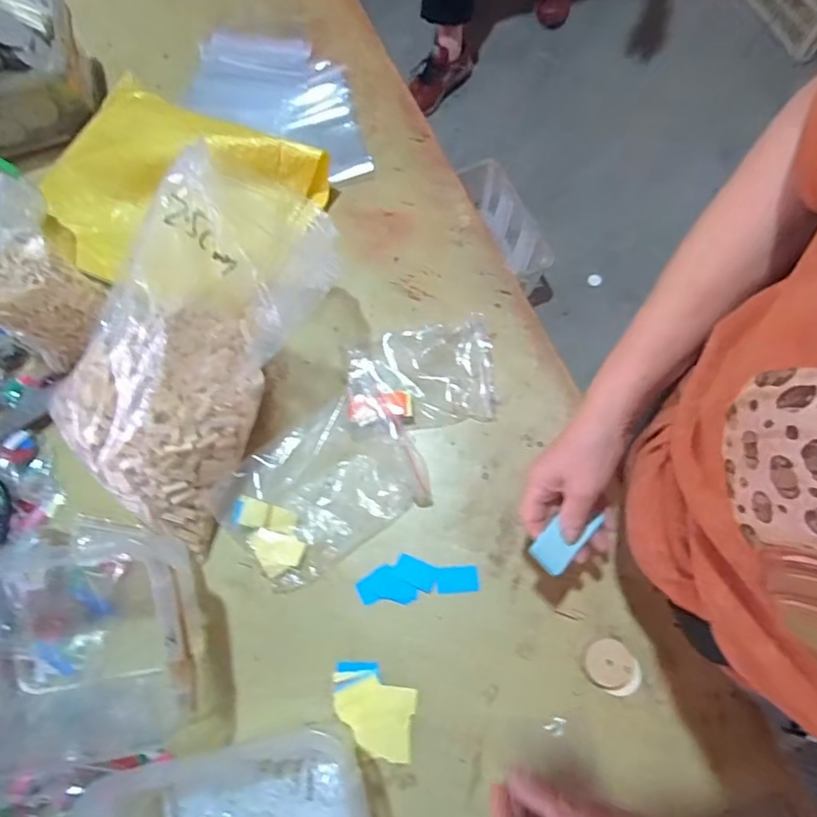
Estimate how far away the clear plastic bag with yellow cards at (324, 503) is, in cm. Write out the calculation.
Edges: (239, 542), (407, 433)
Real span ~ 22.0 cm
Span in the image = sqrt((407 - 239)**2 + (542 - 433)**2) = 200 px
Focal length ~ 540 px
Distance = focal length * real span / span in the image = 540 * 22.0 / 200 = 59.4 cm
